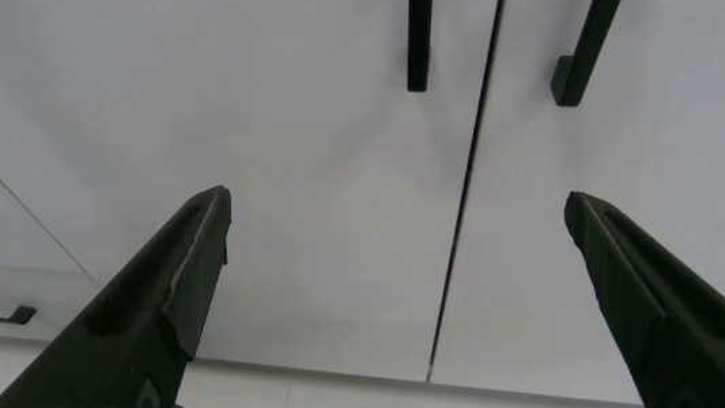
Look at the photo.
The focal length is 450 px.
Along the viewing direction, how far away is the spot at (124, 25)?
24.6 cm
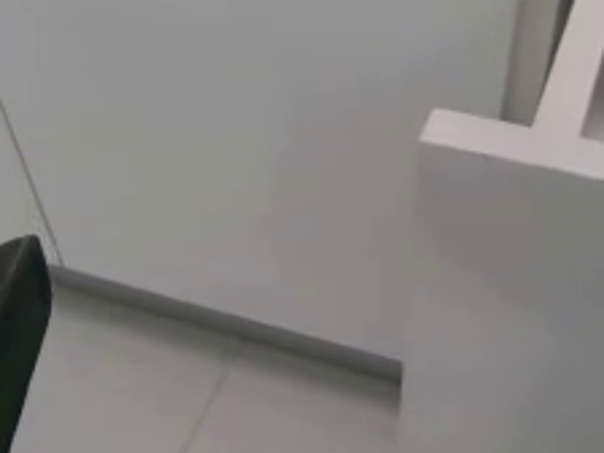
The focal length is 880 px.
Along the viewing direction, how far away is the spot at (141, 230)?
73.3 cm
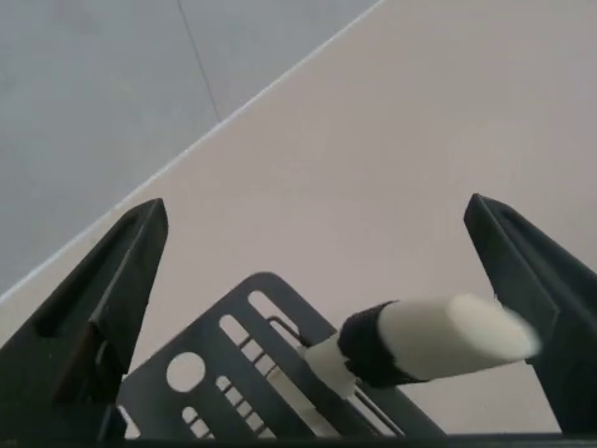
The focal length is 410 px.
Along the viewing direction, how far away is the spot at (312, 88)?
76.2 cm
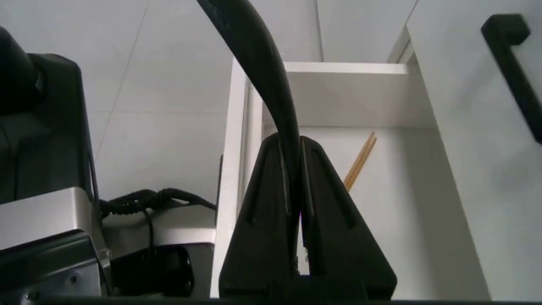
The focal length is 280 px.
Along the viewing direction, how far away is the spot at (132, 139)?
104.4 cm
